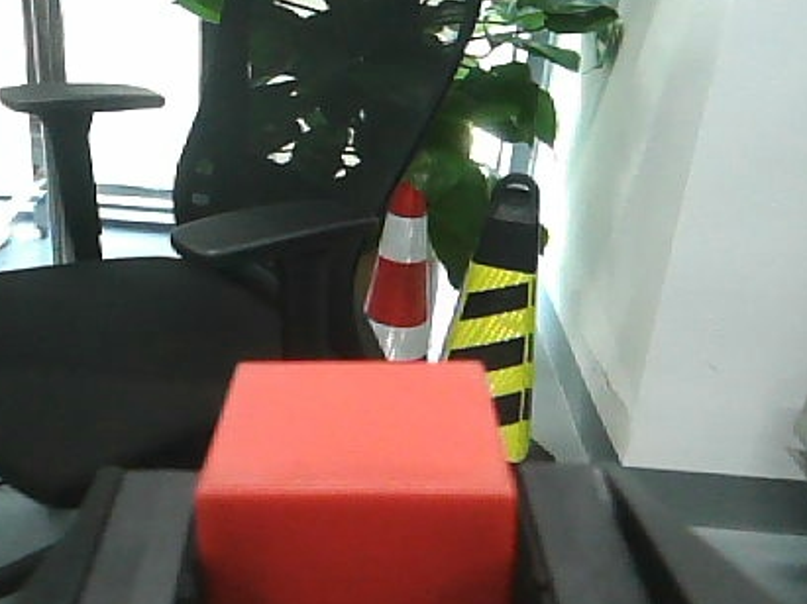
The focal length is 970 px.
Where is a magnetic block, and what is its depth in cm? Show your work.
Position in the image: (358, 501)
Endpoints: (201, 553), (513, 553)
Span in the image = 513 - 201 = 312 px
True span ≈ 3.1 cm
Depth = focal length · true span / span in the image = 970 · 3.1 / 312 = 9.6 cm
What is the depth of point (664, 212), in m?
1.576
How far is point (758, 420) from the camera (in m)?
1.604
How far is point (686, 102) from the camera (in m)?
1.529
